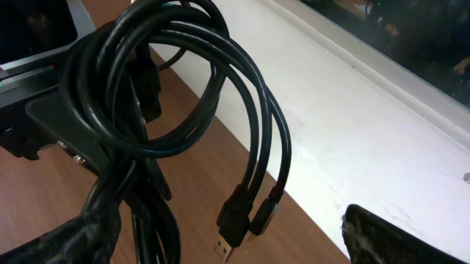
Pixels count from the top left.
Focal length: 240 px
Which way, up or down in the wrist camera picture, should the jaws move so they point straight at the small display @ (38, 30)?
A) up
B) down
A) up
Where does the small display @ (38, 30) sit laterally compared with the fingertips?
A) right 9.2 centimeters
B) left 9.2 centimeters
B) left 9.2 centimeters
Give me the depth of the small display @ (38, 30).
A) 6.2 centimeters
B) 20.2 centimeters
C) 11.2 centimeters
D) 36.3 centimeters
C) 11.2 centimeters
